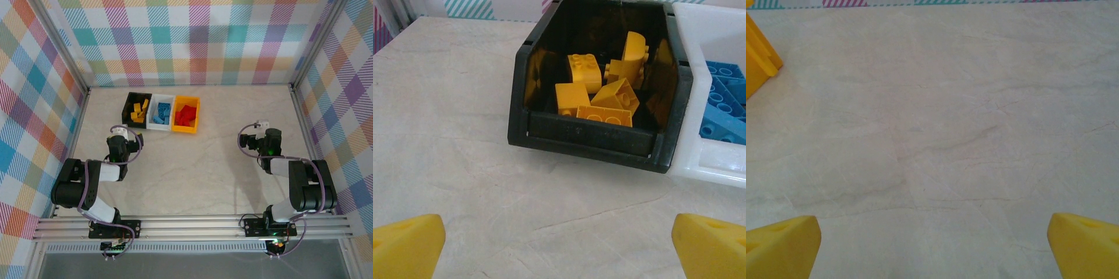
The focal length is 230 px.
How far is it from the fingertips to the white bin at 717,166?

12.5 cm.

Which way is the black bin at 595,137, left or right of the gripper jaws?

Right.

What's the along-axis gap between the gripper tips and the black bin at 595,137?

8.3 cm.

